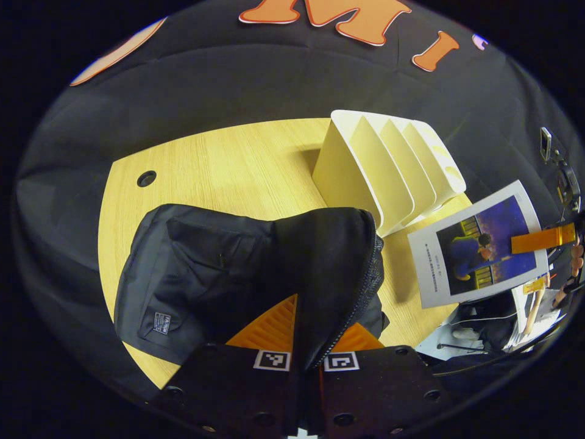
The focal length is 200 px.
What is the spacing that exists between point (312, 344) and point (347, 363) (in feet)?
0.069

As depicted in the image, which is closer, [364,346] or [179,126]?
[364,346]

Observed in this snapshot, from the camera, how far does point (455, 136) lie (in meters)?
0.706

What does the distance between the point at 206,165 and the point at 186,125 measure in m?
0.166

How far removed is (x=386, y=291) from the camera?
34.7cm

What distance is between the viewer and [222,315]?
0.785ft

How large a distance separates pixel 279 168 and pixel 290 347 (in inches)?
17.24

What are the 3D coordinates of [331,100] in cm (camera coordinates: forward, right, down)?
(47.3, 11.1, -40.3)

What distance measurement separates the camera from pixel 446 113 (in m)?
0.575

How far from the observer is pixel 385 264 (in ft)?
1.237

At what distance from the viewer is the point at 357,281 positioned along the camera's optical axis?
99mm

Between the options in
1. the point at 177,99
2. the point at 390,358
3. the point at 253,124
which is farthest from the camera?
the point at 253,124

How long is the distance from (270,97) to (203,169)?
28.9cm

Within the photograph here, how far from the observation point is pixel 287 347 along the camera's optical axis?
0.249ft

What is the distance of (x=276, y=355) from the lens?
0.065 meters

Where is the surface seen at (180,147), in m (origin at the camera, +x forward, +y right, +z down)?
(0.454, -0.322, -0.231)

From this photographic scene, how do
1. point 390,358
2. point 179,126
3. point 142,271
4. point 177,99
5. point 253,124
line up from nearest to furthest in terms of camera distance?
point 390,358, point 142,271, point 177,99, point 179,126, point 253,124

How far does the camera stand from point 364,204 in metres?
0.298

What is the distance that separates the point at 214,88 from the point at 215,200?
0.315 metres

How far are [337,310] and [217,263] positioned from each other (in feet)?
0.763

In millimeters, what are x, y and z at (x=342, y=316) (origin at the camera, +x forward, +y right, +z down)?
(87, 25, 57)

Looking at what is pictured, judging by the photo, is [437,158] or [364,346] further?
[437,158]

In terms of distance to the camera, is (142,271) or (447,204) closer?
(142,271)
